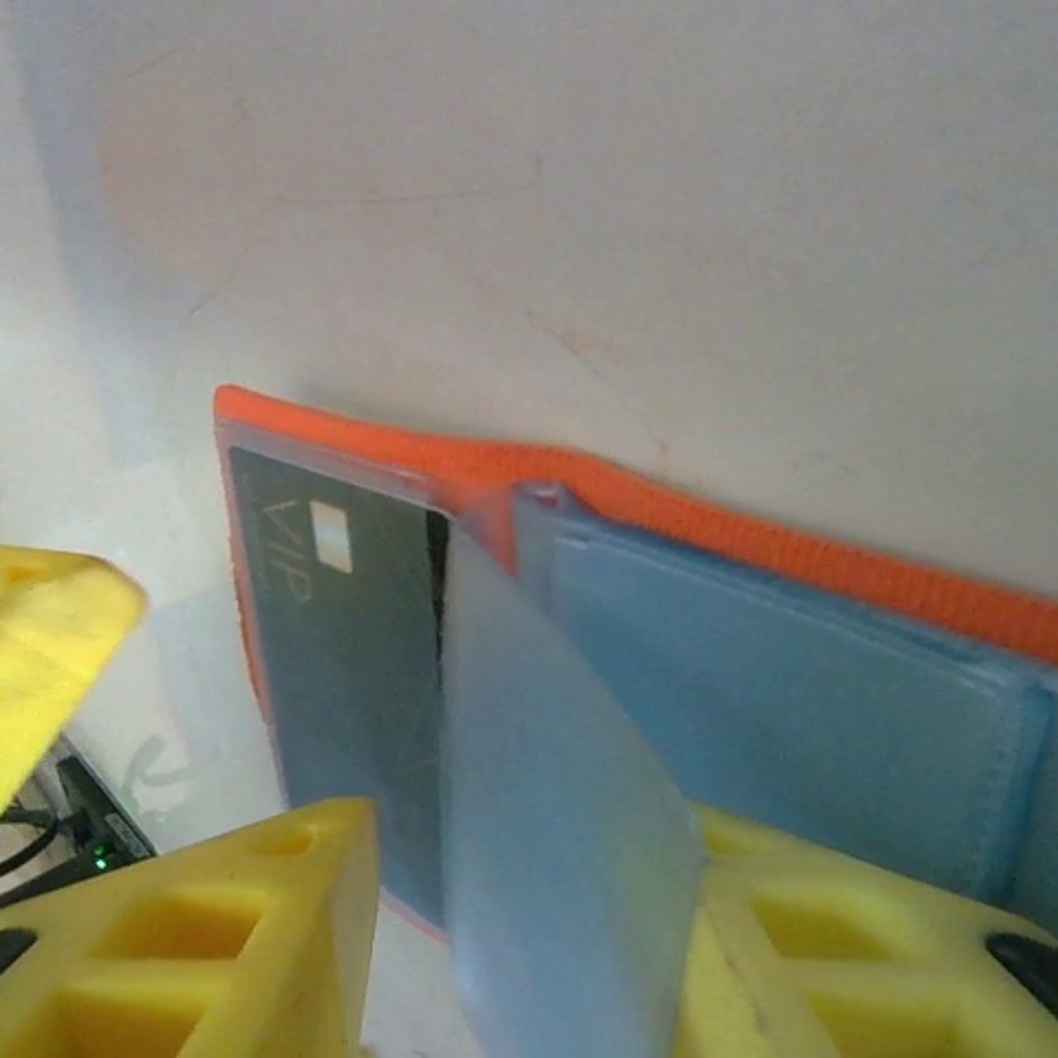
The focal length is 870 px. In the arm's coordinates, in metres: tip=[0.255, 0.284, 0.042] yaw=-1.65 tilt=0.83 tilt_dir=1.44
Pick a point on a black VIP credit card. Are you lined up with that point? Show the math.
Black VIP credit card: pixel (347, 560)
Where the gripper would land if it went straight down: (653, 741)
Gap right in the picture ≈ -0.056 m
Gap up in the picture ≈ 0.008 m
Picture right, in the arm's axes = (cos(yaw), sin(yaw)) = (cos(-1.65), sin(-1.65)) = (-0.079, -0.997)
Picture up, in the arm's axes = (-sin(yaw), cos(yaw)) = (0.997, -0.079)
Move = gap right * picture right + gap up * picture up = -0.056 * (-0.079, -0.997) + 0.008 * (0.997, -0.079) = (0.012, 0.055) m
New position = tip + move = (0.255, 0.284) + (0.012, 0.055) = (0.267, 0.339) m
Length of the move = sqrt(0.012^2 + 0.055^2) = 0.056 m
Lined up (within 0.02 m)? 0.056 >= 0.02, so no
